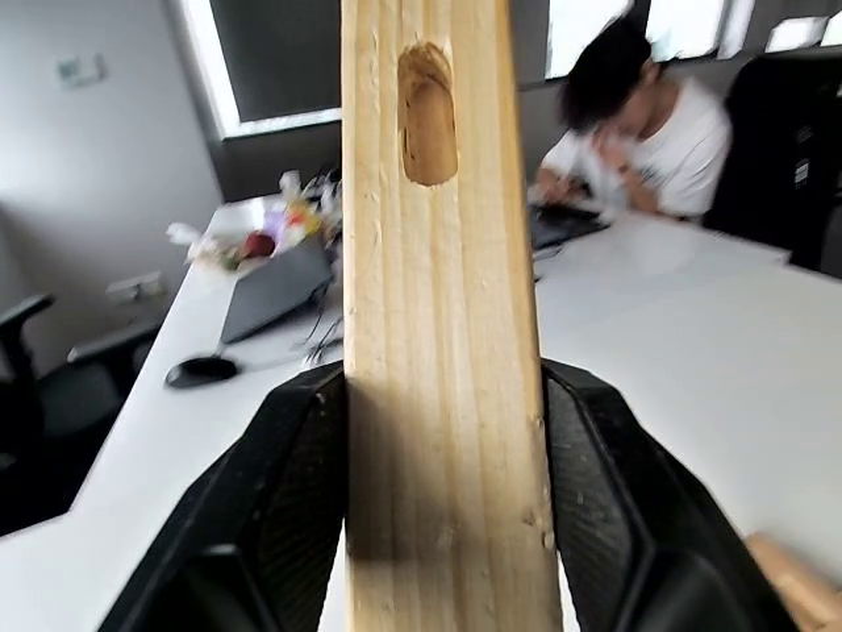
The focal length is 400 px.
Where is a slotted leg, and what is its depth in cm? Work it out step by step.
Pixel: (441, 329)
Edge pixels: (345, 317), (534, 314)
Apparent size = √((534 − 345)² + (317 − 314)²) = 189 px
Actual size ≈ 4.1 cm
Distance from the camera = focal length × actual size ÷ apparent size = 400 × 4.1 ÷ 189 = 8.7 cm
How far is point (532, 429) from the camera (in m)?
0.079
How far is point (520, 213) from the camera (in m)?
0.088
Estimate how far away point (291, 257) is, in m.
0.892
